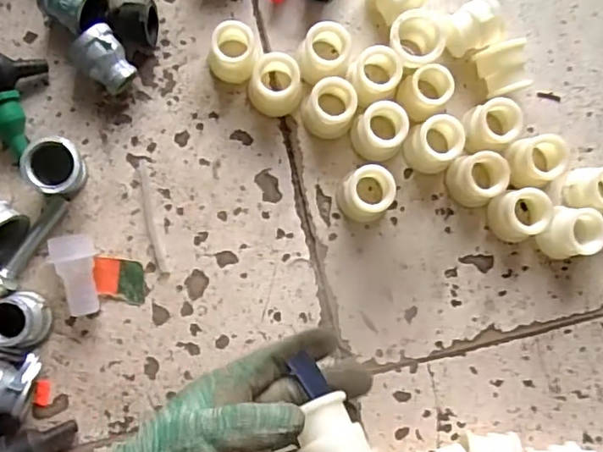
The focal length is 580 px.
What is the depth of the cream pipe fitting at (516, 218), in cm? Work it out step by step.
Opposite edges: (486, 214), (553, 214)
Physical span ≈ 5.3 cm
Span in the image = 553 − 486 = 67 px
Depth = focal length × physical span ÷ span in the image = 580 × 5.3 ÷ 67 = 45.9 cm
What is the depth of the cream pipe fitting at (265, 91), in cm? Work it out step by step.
Opposite edges: (275, 52), (275, 117)
Physical span ≈ 5.2 cm
Span in the image = 117 − 52 = 65 px
Depth = focal length × physical span ÷ span in the image = 580 × 5.2 ÷ 65 = 46.4 cm
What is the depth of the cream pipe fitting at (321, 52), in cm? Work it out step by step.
Opposite edges: (318, 21), (318, 80)
Physical span ≈ 4.7 cm
Span in the image = 80 − 21 = 59 px
Depth = focal length × physical span ÷ span in the image = 580 × 4.7 ÷ 59 = 46.2 cm
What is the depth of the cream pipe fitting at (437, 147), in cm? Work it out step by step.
Opposite edges: (403, 145), (464, 144)
Physical span ≈ 4.9 cm
Span in the image = √((464 − 403)² + (145 − 144)²) = 61 px
Depth = focal length × physical span ÷ span in the image = 580 × 4.9 ÷ 61 = 46.6 cm
